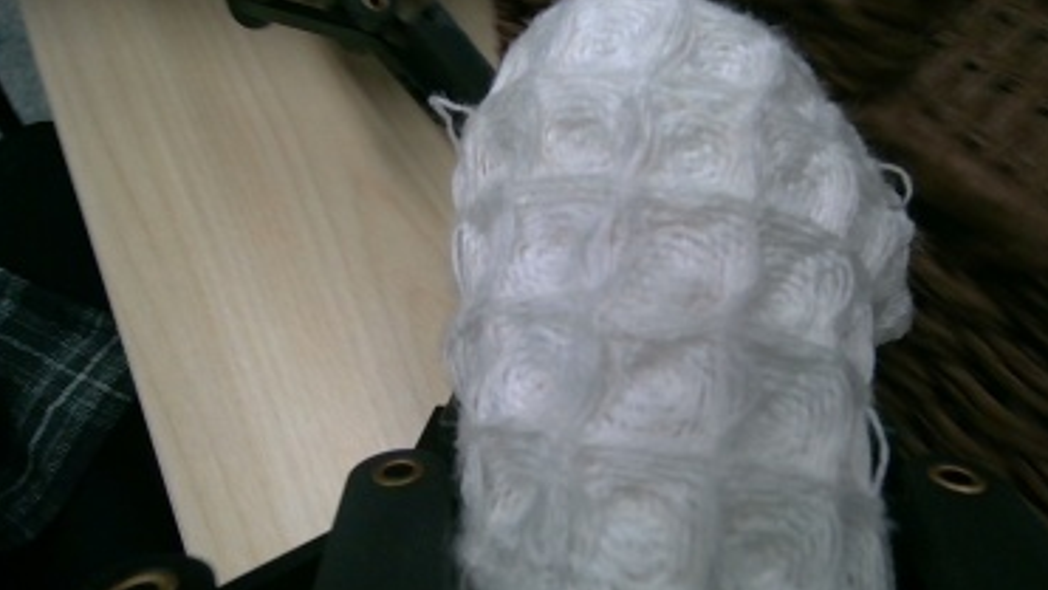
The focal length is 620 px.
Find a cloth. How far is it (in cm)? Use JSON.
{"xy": [673, 368], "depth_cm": 6.4}
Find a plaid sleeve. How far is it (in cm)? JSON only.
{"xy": [35, 379], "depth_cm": 20.6}
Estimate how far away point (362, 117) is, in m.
0.182
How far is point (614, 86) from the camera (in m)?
0.072
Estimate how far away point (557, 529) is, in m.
0.061
